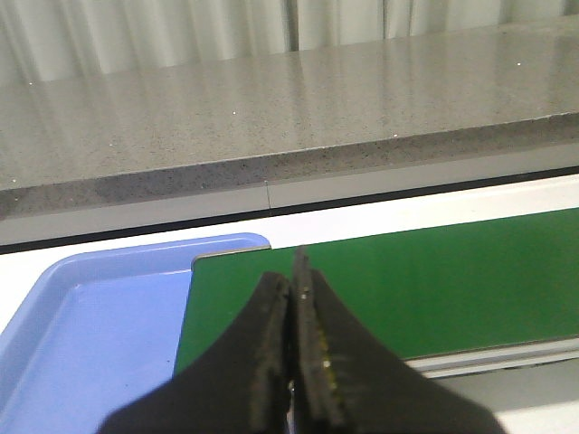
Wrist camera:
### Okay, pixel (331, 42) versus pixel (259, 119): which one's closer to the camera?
pixel (259, 119)

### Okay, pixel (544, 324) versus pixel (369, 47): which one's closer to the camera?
pixel (544, 324)

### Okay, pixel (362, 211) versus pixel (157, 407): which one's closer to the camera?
pixel (157, 407)

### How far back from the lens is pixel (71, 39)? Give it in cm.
104.1cm

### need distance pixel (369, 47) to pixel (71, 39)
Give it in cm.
70.1cm

